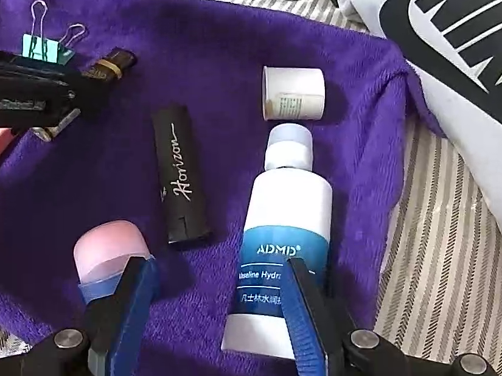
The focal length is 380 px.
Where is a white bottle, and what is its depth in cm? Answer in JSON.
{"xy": [287, 221], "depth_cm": 14.0}
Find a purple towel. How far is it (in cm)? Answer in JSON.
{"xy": [3, 240], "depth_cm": 18.0}
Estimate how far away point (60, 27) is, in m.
0.263
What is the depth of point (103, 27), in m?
0.256
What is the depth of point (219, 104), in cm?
21.7
